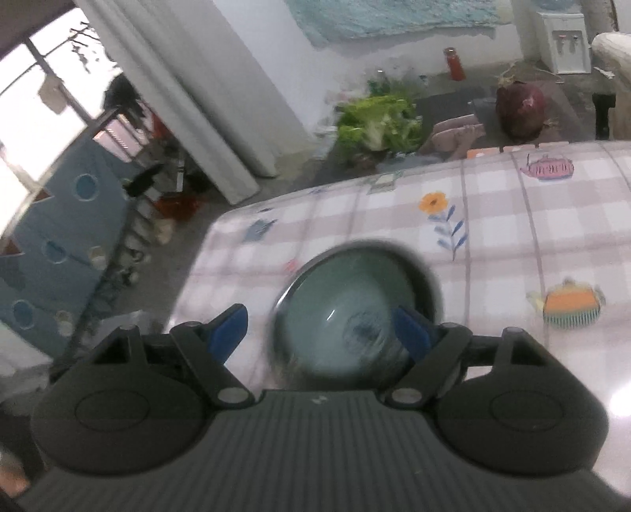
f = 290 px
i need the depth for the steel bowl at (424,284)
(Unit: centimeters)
22.6 centimeters
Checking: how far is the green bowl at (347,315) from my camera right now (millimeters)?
274 millimeters
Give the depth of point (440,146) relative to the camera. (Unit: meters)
0.478 meters
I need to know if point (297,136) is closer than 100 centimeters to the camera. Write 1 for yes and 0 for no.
0
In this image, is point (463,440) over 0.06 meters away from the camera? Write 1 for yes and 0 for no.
0
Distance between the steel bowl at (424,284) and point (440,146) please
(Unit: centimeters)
35.0 centimeters
